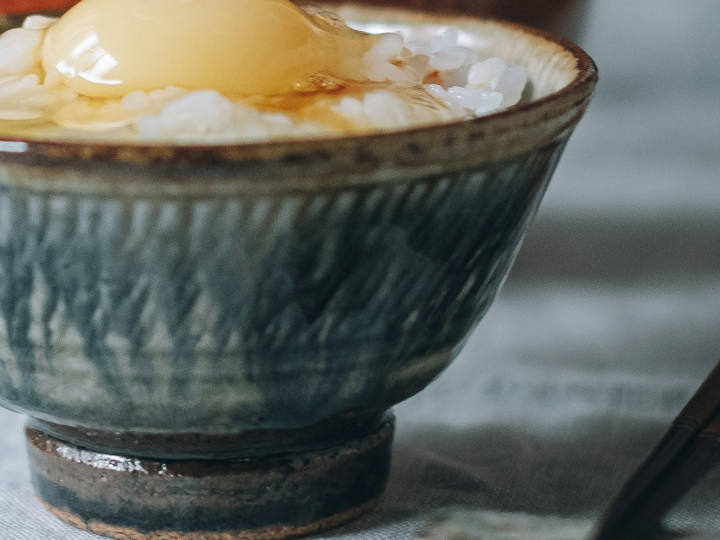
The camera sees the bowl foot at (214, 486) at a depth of 37.7 centimetres.
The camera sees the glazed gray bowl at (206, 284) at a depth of 35.5 centimetres.
